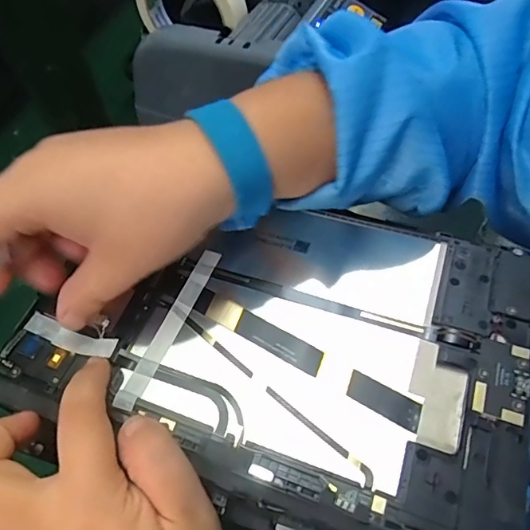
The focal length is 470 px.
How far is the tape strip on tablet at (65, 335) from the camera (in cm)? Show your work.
Endpoints: (25, 324), (113, 354)
Actual span ≈ 4.6 cm
Apparent span = sqrt((113 - 25)^2 + (354 - 324)^2) = 93 px
Depth = focal length * actual span / apparent span = 470 * 4.6 / 93 = 23.2 cm
